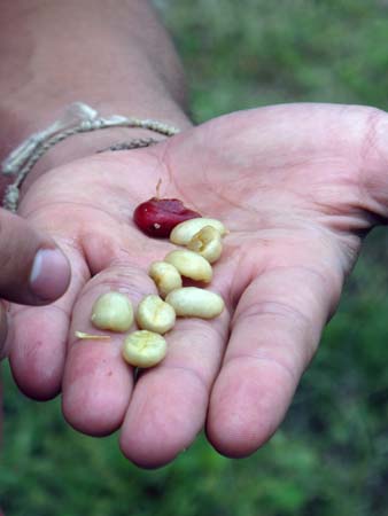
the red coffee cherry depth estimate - 12.9 inches
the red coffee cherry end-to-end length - 0.6 inches
